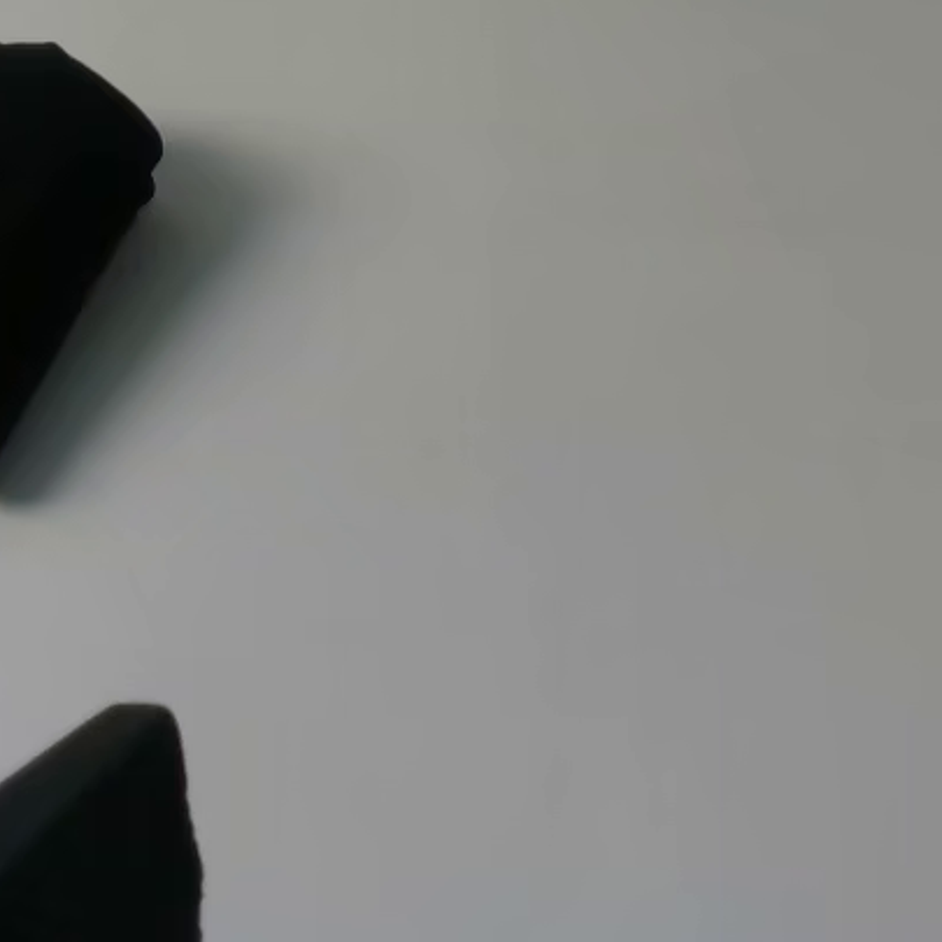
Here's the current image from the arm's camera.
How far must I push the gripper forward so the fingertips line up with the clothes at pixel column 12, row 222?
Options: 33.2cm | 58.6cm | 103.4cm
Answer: 33.2cm
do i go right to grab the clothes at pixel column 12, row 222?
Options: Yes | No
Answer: No
